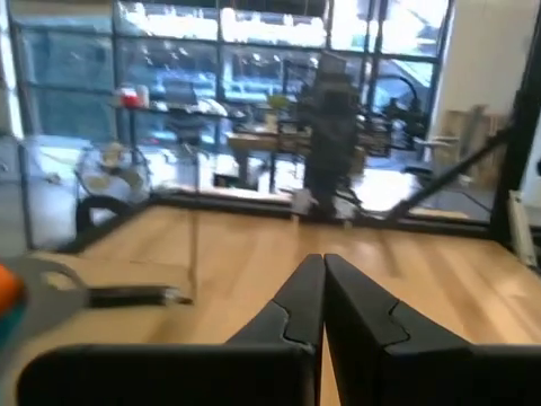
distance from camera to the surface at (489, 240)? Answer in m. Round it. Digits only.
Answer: 0.74
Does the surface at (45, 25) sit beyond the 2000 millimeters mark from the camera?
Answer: Yes
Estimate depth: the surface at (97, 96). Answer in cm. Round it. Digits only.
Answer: 444
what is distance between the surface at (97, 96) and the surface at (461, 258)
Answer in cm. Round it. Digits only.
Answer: 468
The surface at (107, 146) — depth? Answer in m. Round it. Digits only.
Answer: 3.49
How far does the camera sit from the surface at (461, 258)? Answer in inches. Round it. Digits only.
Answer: 25
